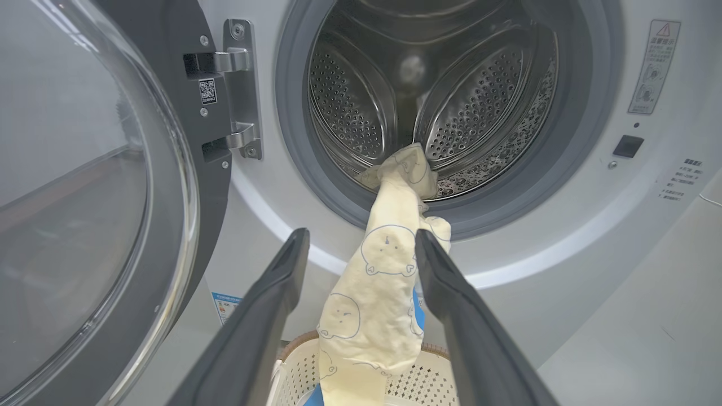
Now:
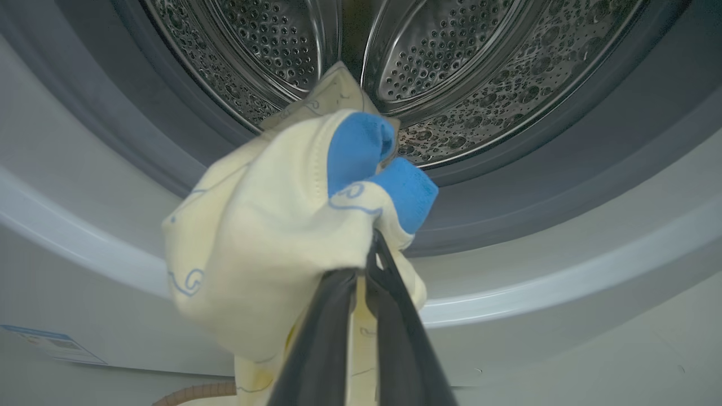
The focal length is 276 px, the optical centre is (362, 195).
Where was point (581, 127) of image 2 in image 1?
[527, 169]
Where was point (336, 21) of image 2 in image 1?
[393, 115]
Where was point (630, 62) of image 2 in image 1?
[546, 133]
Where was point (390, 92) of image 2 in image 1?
[434, 154]
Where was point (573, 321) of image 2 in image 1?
[569, 298]
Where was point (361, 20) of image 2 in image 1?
[410, 112]
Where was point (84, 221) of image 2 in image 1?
[290, 224]
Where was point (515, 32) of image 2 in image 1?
[520, 105]
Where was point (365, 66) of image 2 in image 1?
[415, 138]
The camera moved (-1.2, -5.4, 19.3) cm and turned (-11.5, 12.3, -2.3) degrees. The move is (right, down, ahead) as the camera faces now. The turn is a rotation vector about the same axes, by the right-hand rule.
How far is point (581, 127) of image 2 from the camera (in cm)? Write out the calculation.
Match in image 1: (527, 169)
Lens distortion: small
With the camera's turn undone = (527, 169) rotated by (11.5, -12.3, 2.3) degrees = (461, 122)
Shift in x = 461 - 581 = -120 px
Pixels from centre = 461 - 362 = 99 px
Depth = (focal length * move right - pixels from centre * move ahead) / shift = (276 * (-1.2) - 99 * 19.3) / (-120) = (-331.2 - 1910.7) / (-120) = -2241.9 / (-120) = 18.7 cm
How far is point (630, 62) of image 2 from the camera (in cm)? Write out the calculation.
Match in image 1: (546, 133)
Lens distortion: too large to triangulate
Depth by eye ~ 16.6 cm
